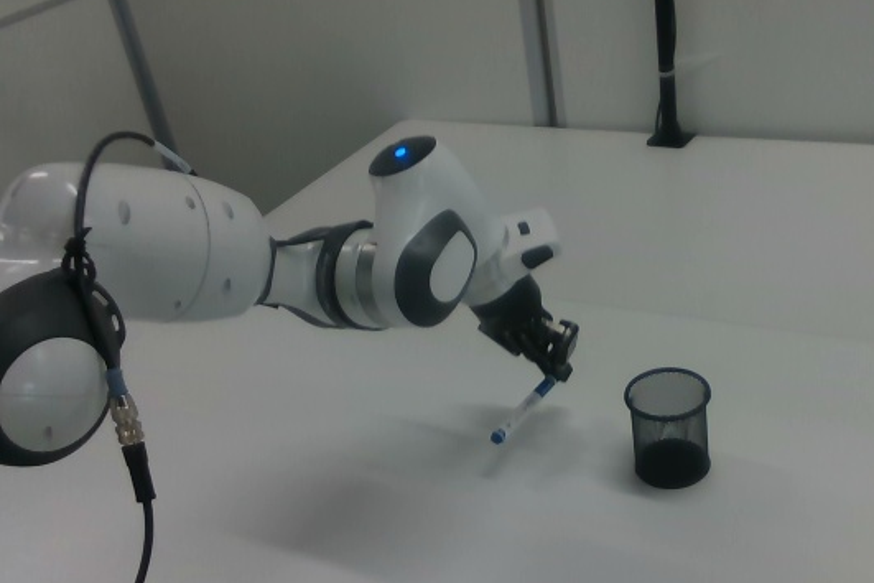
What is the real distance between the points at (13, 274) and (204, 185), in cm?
15.5
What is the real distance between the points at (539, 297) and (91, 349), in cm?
54.8
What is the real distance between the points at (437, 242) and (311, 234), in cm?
14.4
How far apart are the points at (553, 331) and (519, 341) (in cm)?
5.7
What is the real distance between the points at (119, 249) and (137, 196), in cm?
3.9
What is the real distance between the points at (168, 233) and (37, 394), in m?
0.155
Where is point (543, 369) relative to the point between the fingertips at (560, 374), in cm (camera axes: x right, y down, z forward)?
-1.9, -0.6, -1.4
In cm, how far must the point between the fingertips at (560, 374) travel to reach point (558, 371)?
2.5
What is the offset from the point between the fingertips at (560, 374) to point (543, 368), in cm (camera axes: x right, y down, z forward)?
-2.0, -0.8, -1.4
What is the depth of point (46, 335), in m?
0.563
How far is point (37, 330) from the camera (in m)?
0.561
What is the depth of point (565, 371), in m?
1.142
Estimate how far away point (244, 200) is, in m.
0.736
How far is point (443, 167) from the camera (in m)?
0.918
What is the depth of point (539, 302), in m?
1.061
